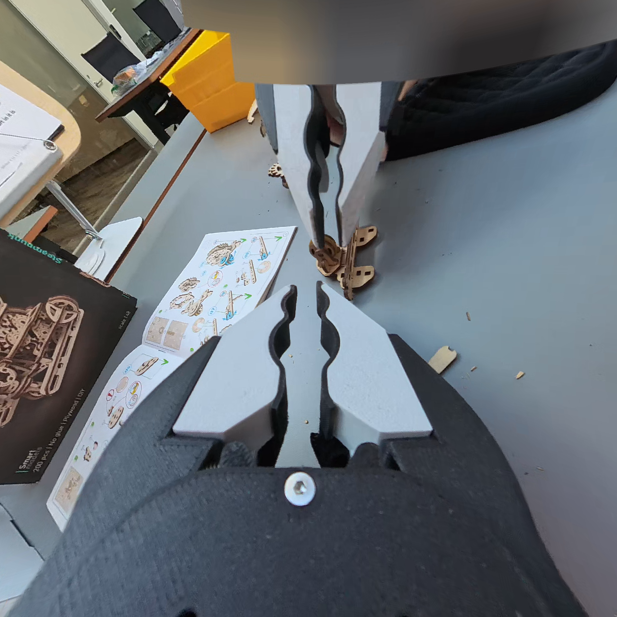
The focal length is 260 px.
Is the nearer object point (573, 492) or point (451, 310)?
point (573, 492)

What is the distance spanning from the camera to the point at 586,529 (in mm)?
95

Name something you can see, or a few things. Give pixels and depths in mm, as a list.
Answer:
- open instruction booklet [213,293]: 258 mm

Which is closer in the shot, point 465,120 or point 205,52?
point 465,120

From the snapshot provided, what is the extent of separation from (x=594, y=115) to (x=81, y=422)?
0.49 metres

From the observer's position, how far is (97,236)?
477mm

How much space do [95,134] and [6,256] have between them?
5.40m

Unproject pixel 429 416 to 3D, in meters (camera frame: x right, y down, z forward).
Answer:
(0.032, 0.028, 0.068)

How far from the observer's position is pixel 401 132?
8.81 inches

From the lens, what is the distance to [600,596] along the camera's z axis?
0.09 m

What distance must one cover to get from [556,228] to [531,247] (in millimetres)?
17

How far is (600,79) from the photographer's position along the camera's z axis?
0.17m

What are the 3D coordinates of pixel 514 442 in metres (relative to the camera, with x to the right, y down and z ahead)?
(0.092, 0.060, 0.115)

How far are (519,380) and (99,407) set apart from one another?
1.067 feet

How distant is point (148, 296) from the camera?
0.32m

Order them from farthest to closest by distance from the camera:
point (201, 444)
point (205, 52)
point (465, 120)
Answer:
point (205, 52)
point (465, 120)
point (201, 444)

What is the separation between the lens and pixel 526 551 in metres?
0.04

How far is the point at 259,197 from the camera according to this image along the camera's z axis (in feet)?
1.04
